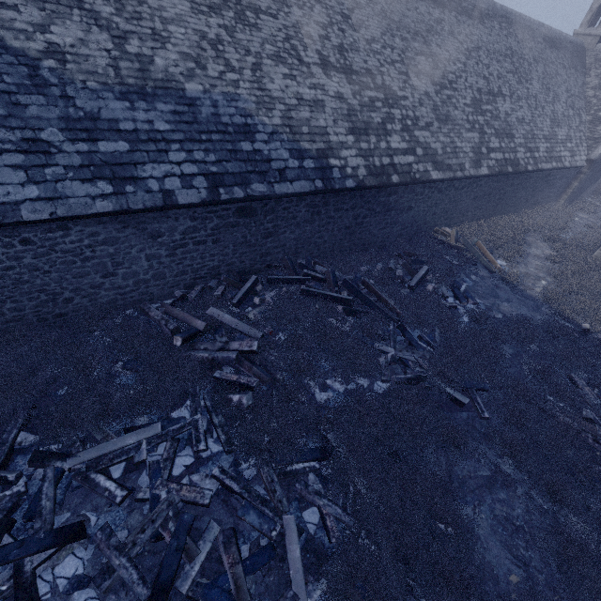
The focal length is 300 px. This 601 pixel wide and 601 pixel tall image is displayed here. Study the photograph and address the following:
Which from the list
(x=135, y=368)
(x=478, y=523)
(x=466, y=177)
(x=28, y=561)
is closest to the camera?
(x=28, y=561)

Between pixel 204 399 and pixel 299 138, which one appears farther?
pixel 299 138

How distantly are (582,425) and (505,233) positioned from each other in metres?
10.9

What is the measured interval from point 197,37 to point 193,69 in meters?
0.91

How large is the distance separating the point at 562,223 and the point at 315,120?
16823 mm

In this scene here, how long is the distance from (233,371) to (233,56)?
7.94 meters

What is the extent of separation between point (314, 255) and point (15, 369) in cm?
806

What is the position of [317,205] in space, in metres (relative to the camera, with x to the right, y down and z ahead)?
(0.52, -2.87, 9.06)

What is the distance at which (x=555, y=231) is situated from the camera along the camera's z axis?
16.5 m

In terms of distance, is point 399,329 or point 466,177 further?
point 466,177

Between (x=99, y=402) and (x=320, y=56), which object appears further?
(x=320, y=56)

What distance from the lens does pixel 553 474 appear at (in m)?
5.90

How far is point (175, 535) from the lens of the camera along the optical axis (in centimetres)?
437

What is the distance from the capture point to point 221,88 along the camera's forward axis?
294 inches

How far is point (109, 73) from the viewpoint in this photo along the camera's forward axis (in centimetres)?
627

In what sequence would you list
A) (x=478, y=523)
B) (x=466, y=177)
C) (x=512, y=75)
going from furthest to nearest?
1. (x=512, y=75)
2. (x=466, y=177)
3. (x=478, y=523)

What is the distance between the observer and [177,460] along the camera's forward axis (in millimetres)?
5246

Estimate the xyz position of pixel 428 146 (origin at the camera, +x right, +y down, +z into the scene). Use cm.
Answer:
(480, -579, 1126)

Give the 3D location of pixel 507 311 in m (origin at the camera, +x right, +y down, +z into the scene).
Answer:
(7.05, 0.37, 10.23)

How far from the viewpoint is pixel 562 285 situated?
11797 millimetres

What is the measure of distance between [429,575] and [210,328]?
5.83m

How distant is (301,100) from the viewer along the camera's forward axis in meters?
8.64

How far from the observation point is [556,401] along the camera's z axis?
7.22m
